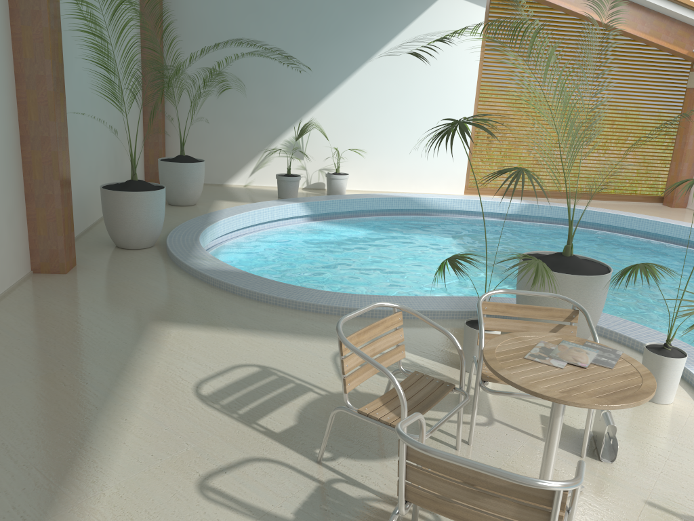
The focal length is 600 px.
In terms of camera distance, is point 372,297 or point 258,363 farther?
point 372,297

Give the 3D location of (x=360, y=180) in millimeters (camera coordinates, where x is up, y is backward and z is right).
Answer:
(1461, -10931, 253)

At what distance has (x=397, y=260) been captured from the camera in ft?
24.9

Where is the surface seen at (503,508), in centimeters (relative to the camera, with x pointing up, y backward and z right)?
(-79, -191, 50)

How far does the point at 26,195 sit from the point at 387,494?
4.23m

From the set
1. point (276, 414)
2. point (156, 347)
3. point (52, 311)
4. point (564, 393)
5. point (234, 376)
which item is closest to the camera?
point (564, 393)

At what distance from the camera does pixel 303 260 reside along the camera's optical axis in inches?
290

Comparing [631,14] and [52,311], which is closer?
[52,311]

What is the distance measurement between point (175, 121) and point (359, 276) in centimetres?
527

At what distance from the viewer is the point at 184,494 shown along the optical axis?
8.84 ft

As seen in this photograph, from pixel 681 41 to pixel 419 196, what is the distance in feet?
17.7

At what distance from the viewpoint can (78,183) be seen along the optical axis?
6725mm

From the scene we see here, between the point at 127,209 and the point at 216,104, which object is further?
the point at 216,104

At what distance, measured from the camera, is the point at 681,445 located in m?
3.35

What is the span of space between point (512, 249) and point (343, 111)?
157 inches

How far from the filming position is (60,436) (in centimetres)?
306

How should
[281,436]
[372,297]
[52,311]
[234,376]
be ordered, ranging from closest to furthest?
1. [281,436]
2. [234,376]
3. [52,311]
4. [372,297]

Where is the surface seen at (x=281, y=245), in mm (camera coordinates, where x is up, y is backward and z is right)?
(192, -7939, -864)

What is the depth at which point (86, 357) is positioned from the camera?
12.9 feet

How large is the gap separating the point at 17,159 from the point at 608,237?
841 cm

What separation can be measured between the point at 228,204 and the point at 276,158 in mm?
1931

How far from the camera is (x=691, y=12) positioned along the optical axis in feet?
33.2

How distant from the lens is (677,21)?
1045 cm
